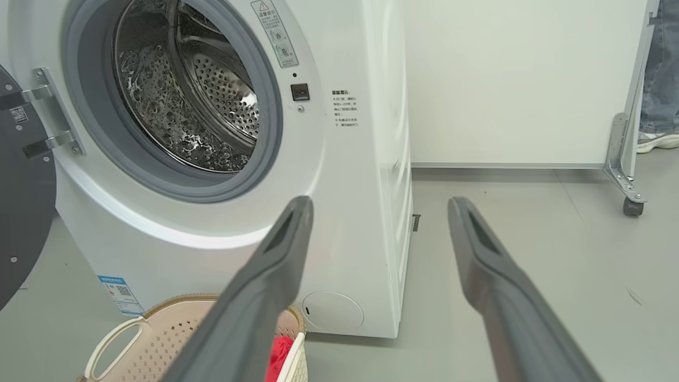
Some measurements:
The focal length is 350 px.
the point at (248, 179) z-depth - 0.51 m
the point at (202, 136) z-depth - 0.82 m
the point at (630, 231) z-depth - 0.79 m
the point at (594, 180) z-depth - 1.02 m
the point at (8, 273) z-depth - 0.47 m
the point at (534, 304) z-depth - 0.07 m
